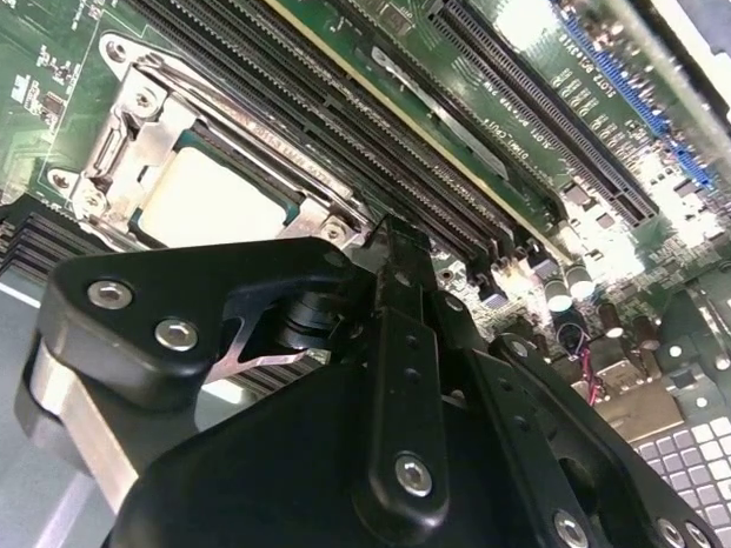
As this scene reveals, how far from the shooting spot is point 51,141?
0.502ft

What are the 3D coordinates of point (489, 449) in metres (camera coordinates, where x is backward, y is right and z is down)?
(-0.081, 0.022, 0.031)

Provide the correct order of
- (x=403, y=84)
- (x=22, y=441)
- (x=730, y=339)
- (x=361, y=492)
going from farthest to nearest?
(x=22, y=441)
(x=730, y=339)
(x=403, y=84)
(x=361, y=492)

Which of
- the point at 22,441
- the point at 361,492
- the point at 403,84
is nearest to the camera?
the point at 361,492

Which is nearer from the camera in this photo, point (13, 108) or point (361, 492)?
point (361, 492)

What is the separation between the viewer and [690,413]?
6.38 inches

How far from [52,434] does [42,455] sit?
12.0cm

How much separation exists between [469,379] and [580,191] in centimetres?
8.1

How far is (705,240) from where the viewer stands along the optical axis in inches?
6.09

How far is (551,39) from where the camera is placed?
11.9 centimetres

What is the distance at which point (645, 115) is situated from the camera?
0.420 ft

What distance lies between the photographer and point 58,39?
0.131 m

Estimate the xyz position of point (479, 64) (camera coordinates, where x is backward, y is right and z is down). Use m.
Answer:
(-0.118, 0.029, -0.054)

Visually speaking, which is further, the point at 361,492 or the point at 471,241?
the point at 471,241

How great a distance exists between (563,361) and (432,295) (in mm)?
98

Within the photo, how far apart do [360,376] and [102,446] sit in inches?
1.69

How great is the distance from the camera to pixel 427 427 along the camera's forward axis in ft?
0.244

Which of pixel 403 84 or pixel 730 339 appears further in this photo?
pixel 730 339

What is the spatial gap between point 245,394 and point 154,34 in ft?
0.563

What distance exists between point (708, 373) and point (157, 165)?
19.9cm

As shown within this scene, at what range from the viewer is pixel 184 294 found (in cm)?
8.1

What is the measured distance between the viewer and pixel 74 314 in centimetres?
6.7

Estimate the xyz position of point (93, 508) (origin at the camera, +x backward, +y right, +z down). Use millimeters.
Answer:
(-174, -102, 88)
